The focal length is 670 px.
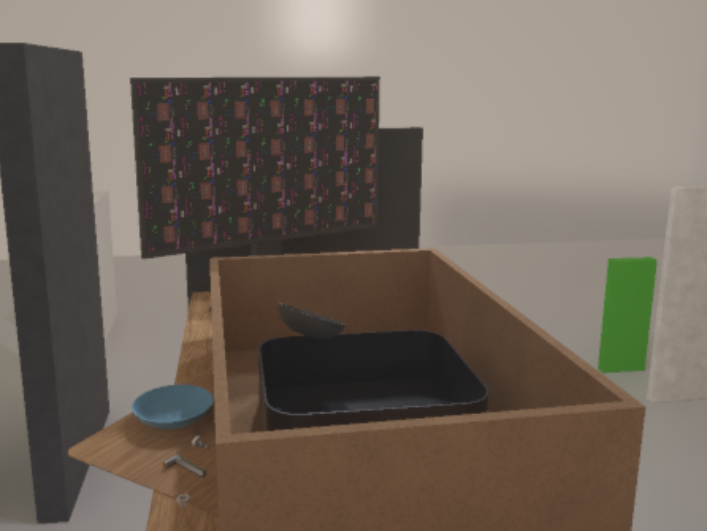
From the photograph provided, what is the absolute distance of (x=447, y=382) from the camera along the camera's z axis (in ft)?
3.372

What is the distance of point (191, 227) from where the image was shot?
4.046 ft

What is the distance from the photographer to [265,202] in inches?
51.42

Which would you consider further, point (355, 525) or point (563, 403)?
point (563, 403)

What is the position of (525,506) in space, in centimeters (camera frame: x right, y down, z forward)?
(16.1, 22.7, 66.1)

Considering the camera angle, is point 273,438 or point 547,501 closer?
point 273,438

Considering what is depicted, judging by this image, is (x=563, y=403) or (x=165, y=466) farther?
(x=165, y=466)

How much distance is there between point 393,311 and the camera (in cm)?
122.3

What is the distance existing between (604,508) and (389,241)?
3.021ft

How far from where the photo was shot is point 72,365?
2261mm

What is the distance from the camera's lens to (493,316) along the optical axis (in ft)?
3.129

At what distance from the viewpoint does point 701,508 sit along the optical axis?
93.79 inches

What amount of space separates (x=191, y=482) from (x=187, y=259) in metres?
0.738

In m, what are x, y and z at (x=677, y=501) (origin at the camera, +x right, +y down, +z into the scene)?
(1.098, 0.800, 2.412)

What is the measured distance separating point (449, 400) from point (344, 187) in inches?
21.65

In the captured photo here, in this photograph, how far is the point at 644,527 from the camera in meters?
2.276

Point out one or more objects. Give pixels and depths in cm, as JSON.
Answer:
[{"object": "bowl", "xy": [309, 324], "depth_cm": 96.5}, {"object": "monitor", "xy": [252, 160], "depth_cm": 127.0}]

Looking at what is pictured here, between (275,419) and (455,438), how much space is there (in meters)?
0.264
